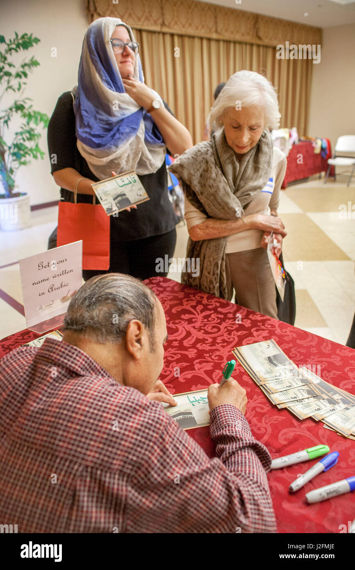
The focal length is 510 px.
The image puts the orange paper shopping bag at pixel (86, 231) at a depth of 1.85 m.
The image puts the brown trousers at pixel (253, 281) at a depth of 2.05 m.
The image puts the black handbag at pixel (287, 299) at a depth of 2.27 m.
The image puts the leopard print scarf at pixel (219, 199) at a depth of 1.90 m.
